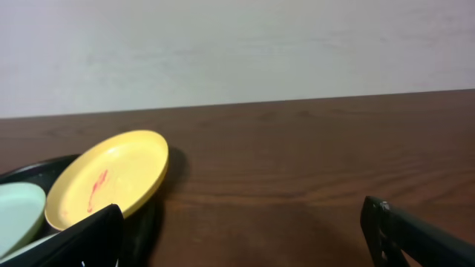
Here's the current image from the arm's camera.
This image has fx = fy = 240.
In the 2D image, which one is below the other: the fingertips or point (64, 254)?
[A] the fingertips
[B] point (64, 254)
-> [B]
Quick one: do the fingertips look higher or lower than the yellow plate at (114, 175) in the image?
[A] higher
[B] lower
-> [B]
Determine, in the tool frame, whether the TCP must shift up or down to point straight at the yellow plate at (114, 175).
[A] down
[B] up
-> [A]
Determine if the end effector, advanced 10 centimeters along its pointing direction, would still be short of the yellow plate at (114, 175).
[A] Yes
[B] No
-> [A]
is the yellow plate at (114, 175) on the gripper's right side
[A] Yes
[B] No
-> [B]
